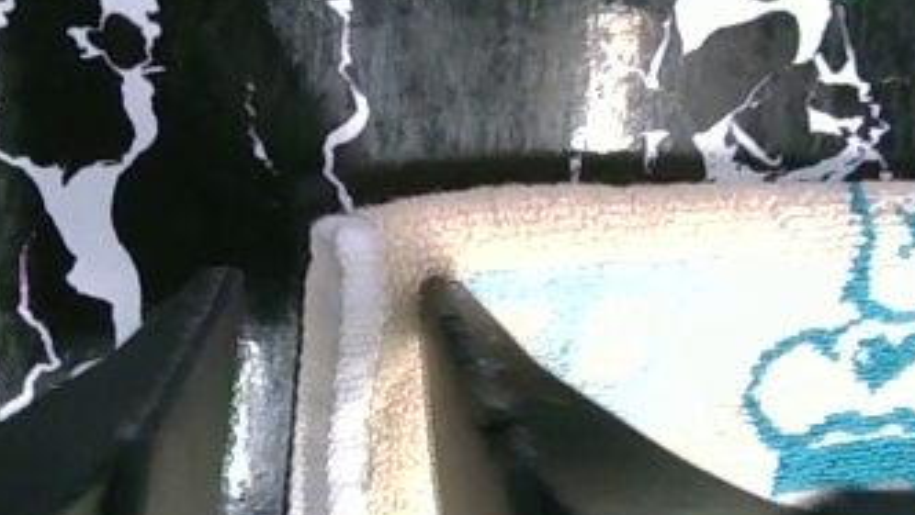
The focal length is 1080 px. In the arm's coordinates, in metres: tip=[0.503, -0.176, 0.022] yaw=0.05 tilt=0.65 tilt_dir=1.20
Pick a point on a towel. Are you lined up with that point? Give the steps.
Towel: pixel (814, 340)
Where the gripper would land if it went straight down: (329, 309)
Error right in the image ≈ 0.080 m
Error up in the image ≈ -0.014 m
Image right, in the arm's axes = (cos(yaw), sin(yaw)) = (cos(0.05), sin(0.05)) = (0.999, 0.050)
Image up, in the arm's axes = (-sin(yaw), cos(yaw)) = (-0.050, 0.999)
Move = error right × image right + error up × image up = 0.080 × (0.999, 0.050) + (-0.014) × (-0.050, 0.999) = (0.081, -0.010) m
Target = tip + move = (0.503, -0.176) + (0.081, -0.010) = (0.584, -0.186) m
Length of the move = √(0.081² + (-0.010)²) = 0.082 m
Lined up (within 0.02 m)? 0.082 ≥ 0.02, so no
